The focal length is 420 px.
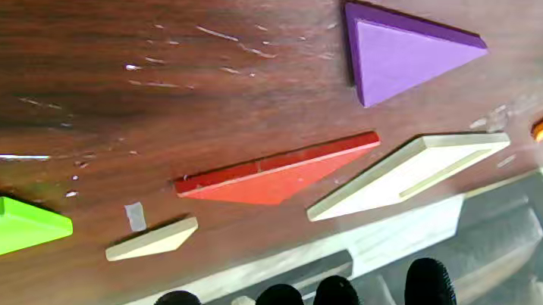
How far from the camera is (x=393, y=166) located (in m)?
0.338

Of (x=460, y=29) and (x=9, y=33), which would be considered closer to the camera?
(x=9, y=33)

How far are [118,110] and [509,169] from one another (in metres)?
0.753

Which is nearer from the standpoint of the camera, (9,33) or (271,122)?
(9,33)

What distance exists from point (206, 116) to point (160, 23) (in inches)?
2.42

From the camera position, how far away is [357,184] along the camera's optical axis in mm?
374

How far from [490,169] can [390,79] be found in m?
0.545

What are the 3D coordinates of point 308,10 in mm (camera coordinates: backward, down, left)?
(-141, -47, -13)

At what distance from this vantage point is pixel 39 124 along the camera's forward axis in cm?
15.6

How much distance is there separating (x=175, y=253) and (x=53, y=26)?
1.038 feet

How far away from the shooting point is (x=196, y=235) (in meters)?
0.368

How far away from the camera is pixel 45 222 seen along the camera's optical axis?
0.682ft

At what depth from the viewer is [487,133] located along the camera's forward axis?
37.9 cm

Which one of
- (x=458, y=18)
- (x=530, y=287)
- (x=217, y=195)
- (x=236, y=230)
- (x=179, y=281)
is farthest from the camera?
(x=530, y=287)

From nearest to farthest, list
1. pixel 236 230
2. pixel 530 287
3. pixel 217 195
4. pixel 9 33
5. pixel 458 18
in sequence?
pixel 9 33, pixel 458 18, pixel 217 195, pixel 236 230, pixel 530 287

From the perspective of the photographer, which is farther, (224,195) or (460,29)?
(224,195)

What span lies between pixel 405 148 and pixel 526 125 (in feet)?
0.632

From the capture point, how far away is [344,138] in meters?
0.265

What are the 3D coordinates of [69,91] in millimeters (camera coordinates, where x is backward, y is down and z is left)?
(-145, -19, 63)

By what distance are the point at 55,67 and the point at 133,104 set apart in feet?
0.106

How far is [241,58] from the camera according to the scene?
6.11 inches

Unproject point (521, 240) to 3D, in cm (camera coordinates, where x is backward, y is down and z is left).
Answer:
(-83.9, 19.4, -55.5)

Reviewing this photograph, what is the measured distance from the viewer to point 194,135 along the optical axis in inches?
7.76
